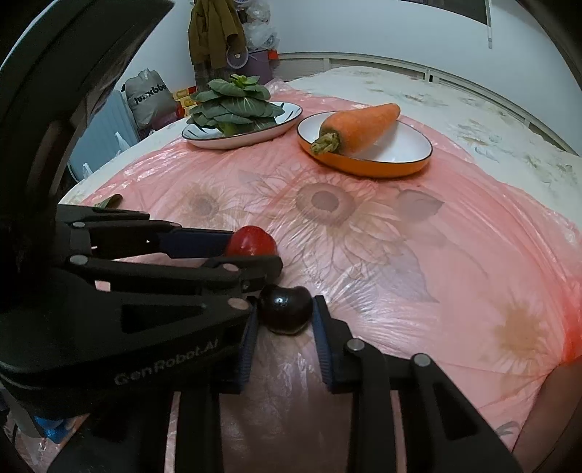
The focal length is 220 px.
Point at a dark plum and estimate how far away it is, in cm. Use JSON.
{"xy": [286, 308], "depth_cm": 10.7}
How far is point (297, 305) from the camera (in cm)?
10.8
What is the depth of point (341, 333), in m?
0.087
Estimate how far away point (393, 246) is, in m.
0.141
